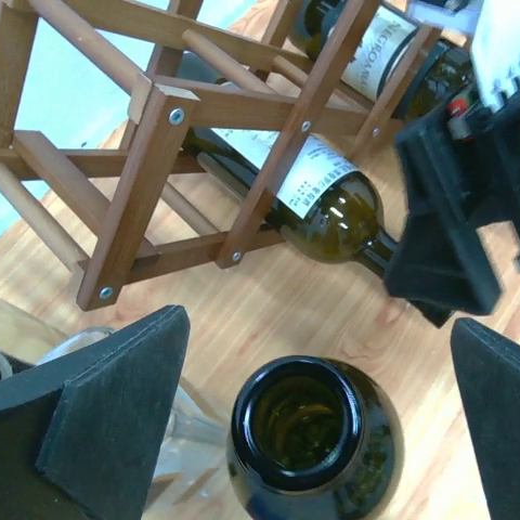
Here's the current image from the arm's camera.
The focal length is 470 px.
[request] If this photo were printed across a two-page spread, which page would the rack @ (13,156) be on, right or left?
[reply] Left
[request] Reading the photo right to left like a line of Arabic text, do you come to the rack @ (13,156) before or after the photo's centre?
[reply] After
